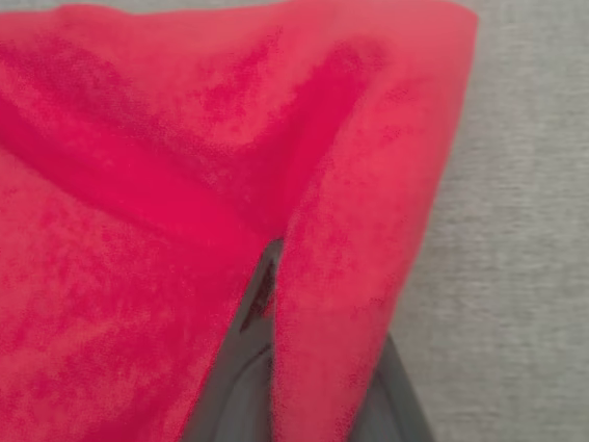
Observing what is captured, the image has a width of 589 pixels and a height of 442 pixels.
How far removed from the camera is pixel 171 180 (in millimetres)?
110

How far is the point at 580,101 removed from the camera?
0.117 m

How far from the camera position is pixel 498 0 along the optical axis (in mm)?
126

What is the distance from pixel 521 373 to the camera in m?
0.102

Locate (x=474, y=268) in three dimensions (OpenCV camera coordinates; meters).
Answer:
(0.038, 0.010, 0.109)

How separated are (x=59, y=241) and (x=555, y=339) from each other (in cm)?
10.2

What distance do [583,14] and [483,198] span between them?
0.058 meters

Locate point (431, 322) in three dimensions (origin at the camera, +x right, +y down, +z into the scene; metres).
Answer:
(0.028, 0.020, 0.107)

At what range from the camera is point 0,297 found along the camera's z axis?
0.337 feet

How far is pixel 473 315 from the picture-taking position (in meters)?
0.106

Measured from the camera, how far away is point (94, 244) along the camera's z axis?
0.106m

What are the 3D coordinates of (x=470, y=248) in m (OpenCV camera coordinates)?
(0.037, 0.006, 0.110)

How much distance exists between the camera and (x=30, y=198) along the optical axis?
0.112 m

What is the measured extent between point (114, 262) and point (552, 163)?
9.6 cm

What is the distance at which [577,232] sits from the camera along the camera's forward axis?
10.9cm
